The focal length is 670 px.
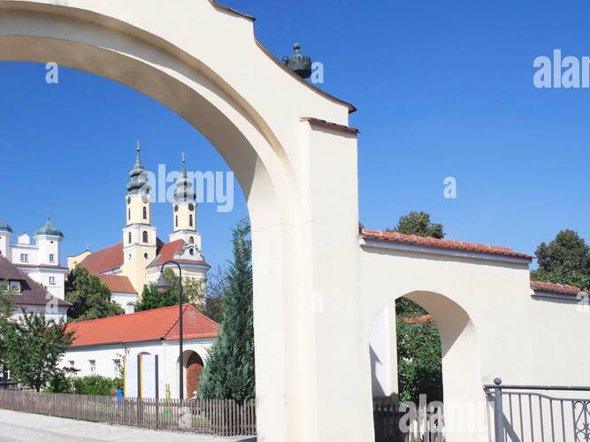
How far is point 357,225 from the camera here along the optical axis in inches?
389

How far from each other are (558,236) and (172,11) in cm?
5547

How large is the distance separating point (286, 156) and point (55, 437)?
40.5 ft

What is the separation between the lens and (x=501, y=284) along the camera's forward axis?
38.2 ft

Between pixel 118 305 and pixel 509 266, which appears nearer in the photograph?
pixel 509 266

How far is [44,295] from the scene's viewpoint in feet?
190

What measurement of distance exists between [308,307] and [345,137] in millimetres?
2560

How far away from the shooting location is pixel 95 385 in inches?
1215

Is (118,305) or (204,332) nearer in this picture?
(204,332)

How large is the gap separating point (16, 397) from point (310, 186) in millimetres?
21505

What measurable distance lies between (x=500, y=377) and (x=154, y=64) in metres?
7.22

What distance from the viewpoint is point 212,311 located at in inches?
1974

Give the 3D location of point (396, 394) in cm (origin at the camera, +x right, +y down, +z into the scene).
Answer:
(196, 345, 1381)

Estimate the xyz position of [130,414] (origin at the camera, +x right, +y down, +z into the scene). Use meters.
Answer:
(-5.30, 6.24, 21.09)

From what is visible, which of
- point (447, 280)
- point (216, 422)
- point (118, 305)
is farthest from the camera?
point (118, 305)

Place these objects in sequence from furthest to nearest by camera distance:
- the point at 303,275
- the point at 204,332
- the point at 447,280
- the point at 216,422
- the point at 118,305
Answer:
the point at 118,305 > the point at 204,332 > the point at 216,422 > the point at 447,280 > the point at 303,275

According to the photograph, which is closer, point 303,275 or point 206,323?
point 303,275

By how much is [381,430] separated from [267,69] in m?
6.84

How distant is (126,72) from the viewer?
8382 millimetres

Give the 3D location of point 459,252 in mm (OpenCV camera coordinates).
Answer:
(2491, 491, 11001)

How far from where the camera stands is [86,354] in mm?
37622

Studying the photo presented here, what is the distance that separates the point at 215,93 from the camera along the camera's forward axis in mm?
8843

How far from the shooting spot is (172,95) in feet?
29.2
